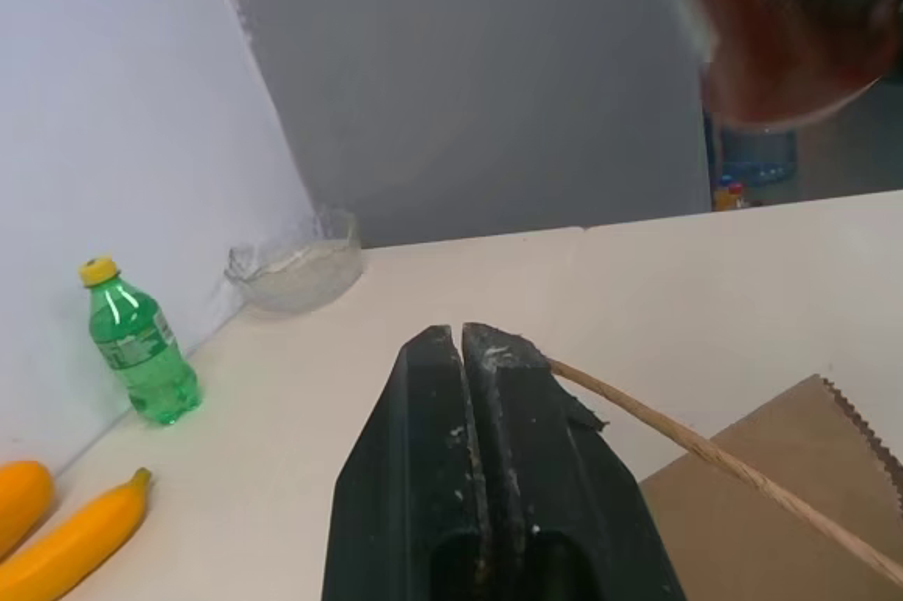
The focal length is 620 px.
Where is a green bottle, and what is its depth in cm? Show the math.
Location: (140, 346)
Edges: (92, 259), (177, 418)
Span in pixels = sqrt((177 - 92)^2 + (418 - 259)^2) = 180 px
Physical span ≈ 16.3 cm
Distance from the camera = focal length * physical span / span in pixels = 620 * 16.3 / 180 = 56.1 cm
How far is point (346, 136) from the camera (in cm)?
82.9
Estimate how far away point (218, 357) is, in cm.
66.3
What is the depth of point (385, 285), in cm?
69.6
